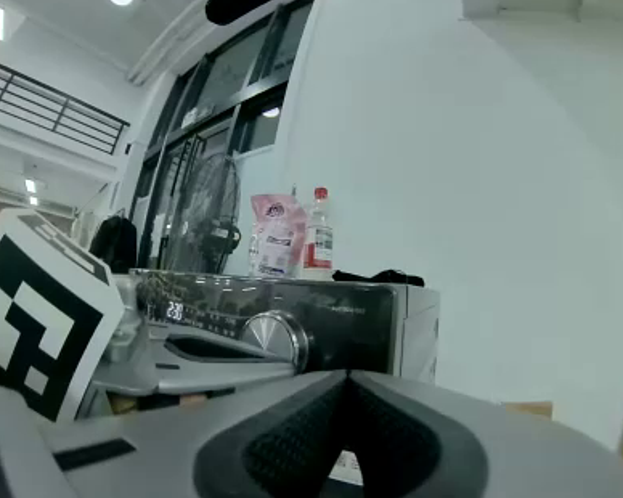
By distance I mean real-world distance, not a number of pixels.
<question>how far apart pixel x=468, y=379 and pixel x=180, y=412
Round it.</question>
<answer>95 cm</answer>
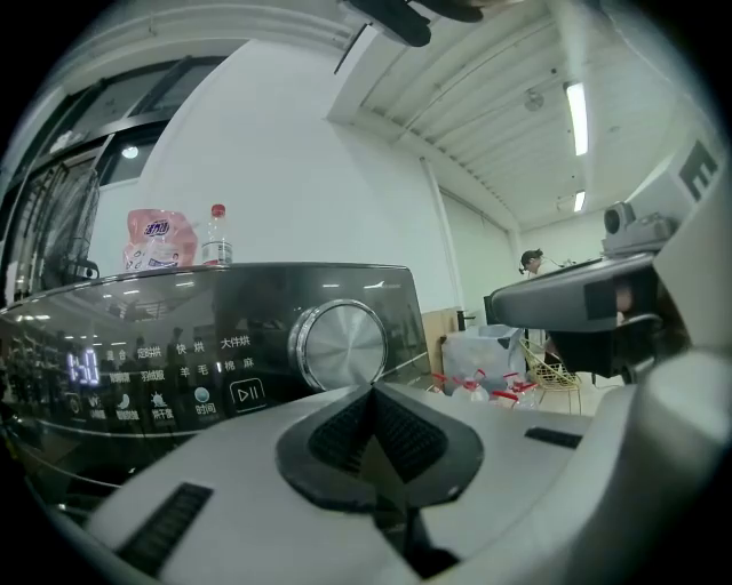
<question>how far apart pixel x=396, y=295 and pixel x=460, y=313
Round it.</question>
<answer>146 cm</answer>
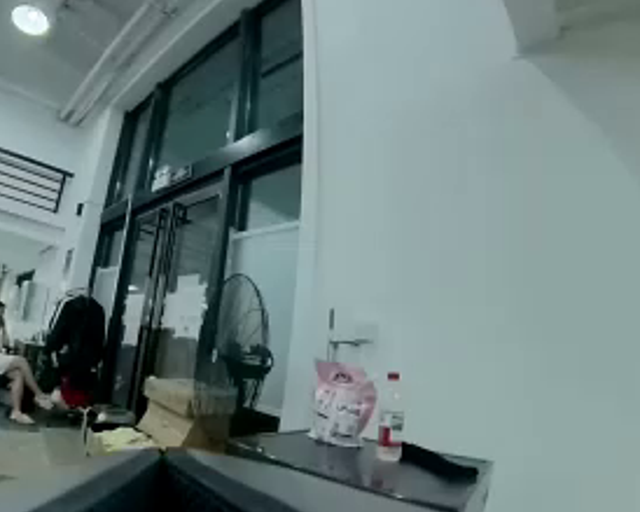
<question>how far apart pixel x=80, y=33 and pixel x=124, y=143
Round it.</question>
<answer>168 cm</answer>
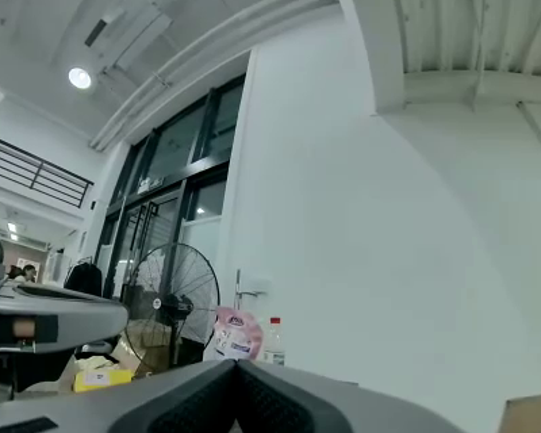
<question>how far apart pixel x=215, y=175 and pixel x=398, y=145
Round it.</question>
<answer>172 cm</answer>
